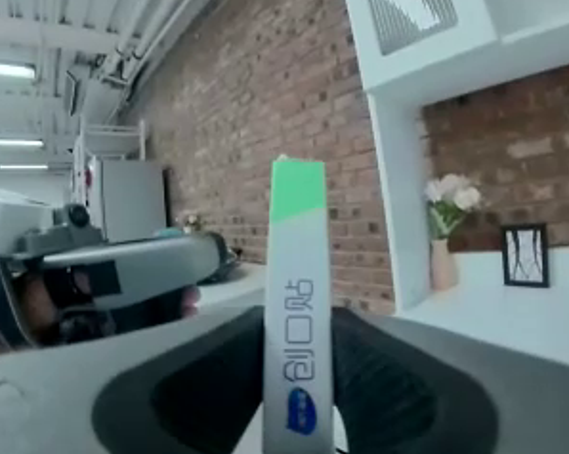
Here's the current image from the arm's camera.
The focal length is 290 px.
(1) camera to the box located at x=296, y=313 distance pls
A. 4.4 inches B. 1.9 inches C. 2.9 inches D. 6.6 inches
Solution: A. 4.4 inches
(2) Between the box located at x=296, y=313 and the spot at x=392, y=292, how far is it?
A. 12.8 inches B. 7.2 inches C. 22.7 inches D. 40.3 inches
Solution: D. 40.3 inches
(3) Not the pixel distance, the real one: how far is the spot at x=184, y=296 from the spot at x=147, y=100?
A. 131.7 inches B. 77.2 inches C. 45.2 inches D. 26.5 inches
Solution: A. 131.7 inches
